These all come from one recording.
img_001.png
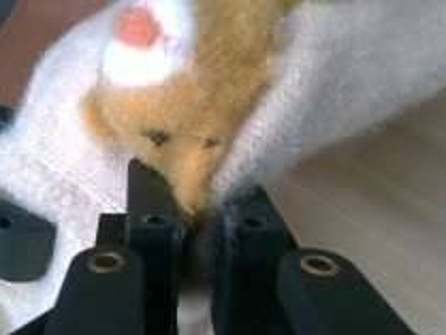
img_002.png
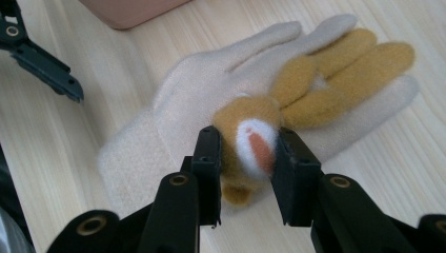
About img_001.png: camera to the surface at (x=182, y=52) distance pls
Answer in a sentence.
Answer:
It's roughly 7.8 centimeters from the lens.
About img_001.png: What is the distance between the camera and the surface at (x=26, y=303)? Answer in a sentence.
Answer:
It's 13.1 centimeters away.
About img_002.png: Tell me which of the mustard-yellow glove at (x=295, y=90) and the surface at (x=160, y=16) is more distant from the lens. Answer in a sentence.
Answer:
The surface at (x=160, y=16) is further.
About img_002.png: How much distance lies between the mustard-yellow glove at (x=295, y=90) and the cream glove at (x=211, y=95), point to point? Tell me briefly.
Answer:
3.9 centimeters
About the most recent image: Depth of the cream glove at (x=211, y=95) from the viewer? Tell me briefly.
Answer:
11.0 centimeters.
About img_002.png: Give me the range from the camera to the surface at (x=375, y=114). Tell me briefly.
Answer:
Close to 11.3 centimeters.
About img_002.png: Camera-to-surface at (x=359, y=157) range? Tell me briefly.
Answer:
Looks like 19.6 centimeters.
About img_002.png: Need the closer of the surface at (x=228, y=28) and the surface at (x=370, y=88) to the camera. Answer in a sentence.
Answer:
It looks like the surface at (x=370, y=88) is nearer.
